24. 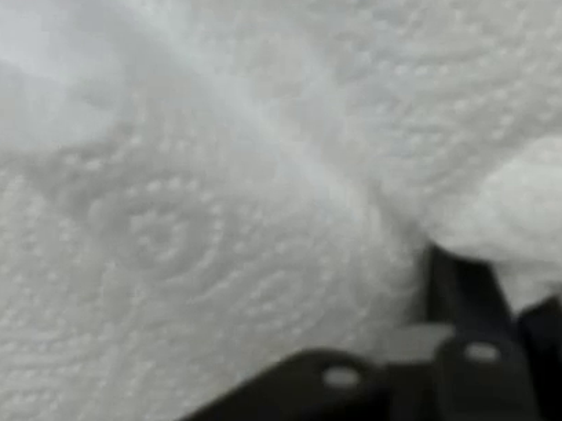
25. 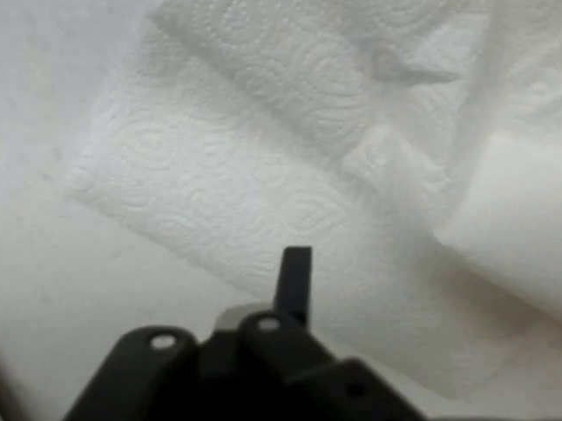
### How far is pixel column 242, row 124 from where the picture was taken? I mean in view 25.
Looks like 24.8 centimetres.

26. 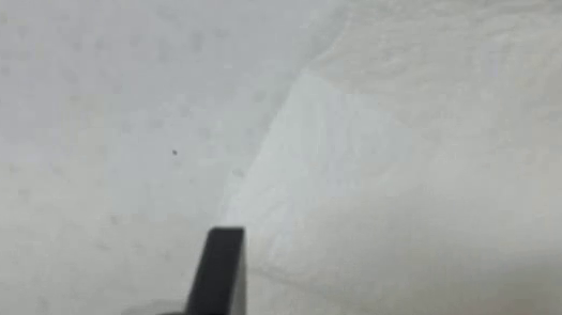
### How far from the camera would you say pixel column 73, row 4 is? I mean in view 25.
Close to 24.7 centimetres.

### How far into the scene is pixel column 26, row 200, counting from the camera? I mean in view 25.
Around 28.9 centimetres.

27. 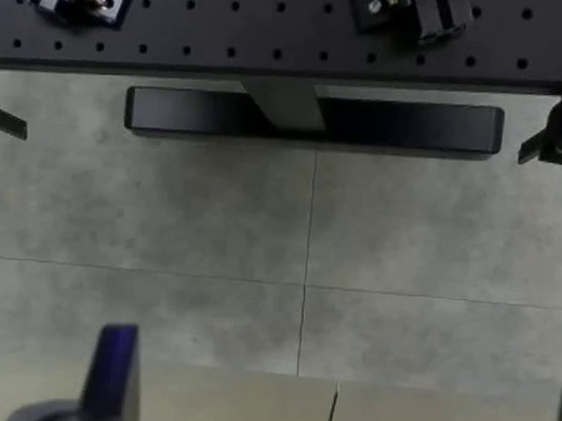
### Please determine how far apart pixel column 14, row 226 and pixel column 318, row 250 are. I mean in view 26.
Around 11.2 centimetres.

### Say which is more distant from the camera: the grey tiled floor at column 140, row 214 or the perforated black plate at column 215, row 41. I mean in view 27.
My answer is the grey tiled floor.

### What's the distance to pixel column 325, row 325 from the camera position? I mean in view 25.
26.9 centimetres from the camera.

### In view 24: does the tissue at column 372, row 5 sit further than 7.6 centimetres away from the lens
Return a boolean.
True

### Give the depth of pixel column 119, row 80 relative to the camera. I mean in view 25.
Close to 25.5 centimetres.

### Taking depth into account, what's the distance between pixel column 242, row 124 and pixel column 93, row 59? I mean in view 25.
That's roughly 6.3 centimetres.

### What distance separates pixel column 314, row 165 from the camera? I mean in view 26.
The depth is 25.5 centimetres.

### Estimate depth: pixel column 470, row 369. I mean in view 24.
The depth is 12.3 centimetres.

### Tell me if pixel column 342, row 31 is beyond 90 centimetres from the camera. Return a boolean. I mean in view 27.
False

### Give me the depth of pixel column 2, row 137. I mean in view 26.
Estimated at 27.2 centimetres.

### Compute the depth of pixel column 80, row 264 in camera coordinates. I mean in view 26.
Close to 29.3 centimetres.

